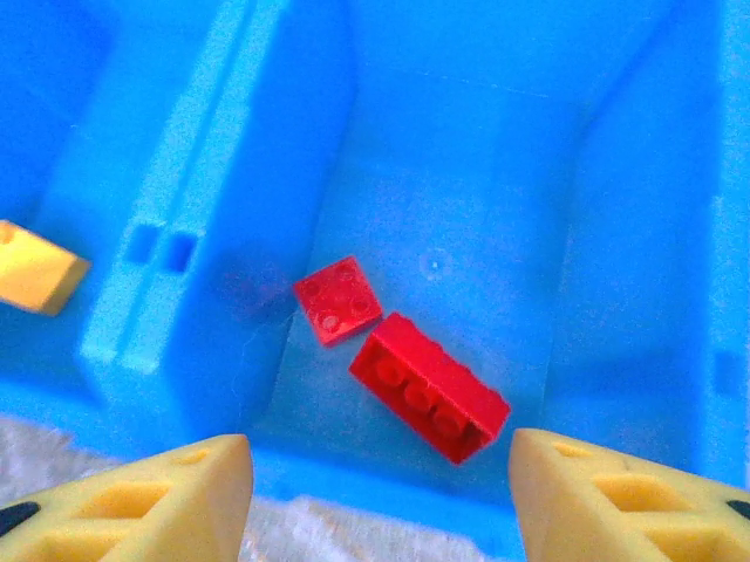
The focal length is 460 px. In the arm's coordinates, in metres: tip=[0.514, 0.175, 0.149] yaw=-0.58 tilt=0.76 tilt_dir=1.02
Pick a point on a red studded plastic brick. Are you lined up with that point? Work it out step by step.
Red studded plastic brick: pixel (434, 392)
Going straight down, the gripper lands at: (388, 442)
Gap right in the picture ≈ 0.020 m
Gap up in the picture ≈ 0.020 m
Picture right, in the arm's axes = (cos(yaw), sin(yaw)) = (cos(-0.58), sin(-0.58)) = (0.836, -0.548)
Picture up, in the arm's axes = (-sin(yaw), cos(yaw)) = (0.548, 0.836)
Move = gap right × picture right + gap up × picture up = 0.020 × (0.836, -0.548) + 0.020 × (0.548, 0.836) = (0.028, 0.006) m
New position = tip + move = (0.514, 0.175) + (0.028, 0.006) = (0.542, 0.181) m
Length of the move = √(0.028² + 0.006²) = 0.029 m
Lined up (within 0.02 m)? 0.029 ≥ 0.02, so no
